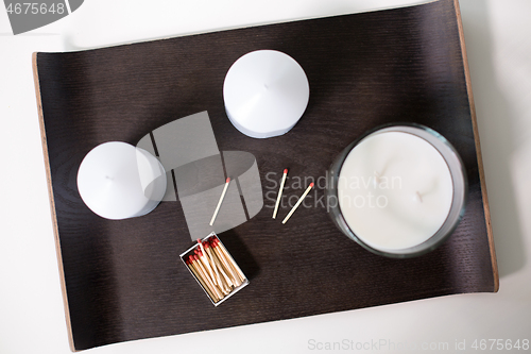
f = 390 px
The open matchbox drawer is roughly 4 cm across.
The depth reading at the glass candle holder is 28 cm.
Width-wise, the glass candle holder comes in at 10 cm.
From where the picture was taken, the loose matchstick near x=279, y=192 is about 34 cm away.
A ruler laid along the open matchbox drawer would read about 5 cm.
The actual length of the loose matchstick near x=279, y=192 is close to 4 cm.
